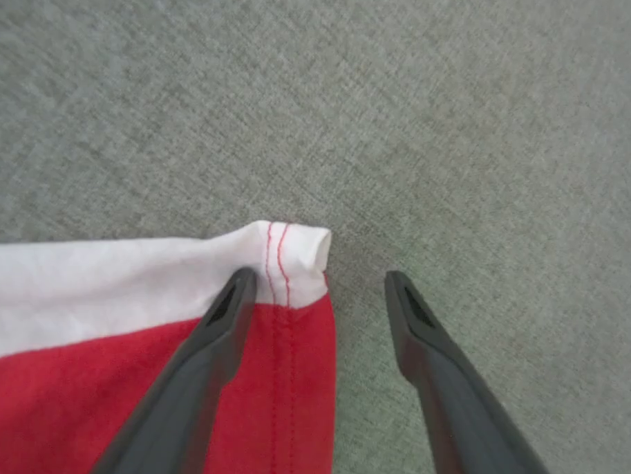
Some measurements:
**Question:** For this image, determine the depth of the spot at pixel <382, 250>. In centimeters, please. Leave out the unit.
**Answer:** 10.4

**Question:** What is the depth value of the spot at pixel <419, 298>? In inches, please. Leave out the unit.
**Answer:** 3.6

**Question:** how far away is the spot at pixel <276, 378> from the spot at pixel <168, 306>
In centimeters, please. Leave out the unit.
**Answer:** 3.7

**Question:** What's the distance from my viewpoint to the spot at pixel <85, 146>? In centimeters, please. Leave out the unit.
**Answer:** 9.0

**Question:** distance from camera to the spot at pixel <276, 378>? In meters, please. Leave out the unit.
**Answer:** 0.099

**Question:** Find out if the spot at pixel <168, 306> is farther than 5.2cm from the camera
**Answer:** yep

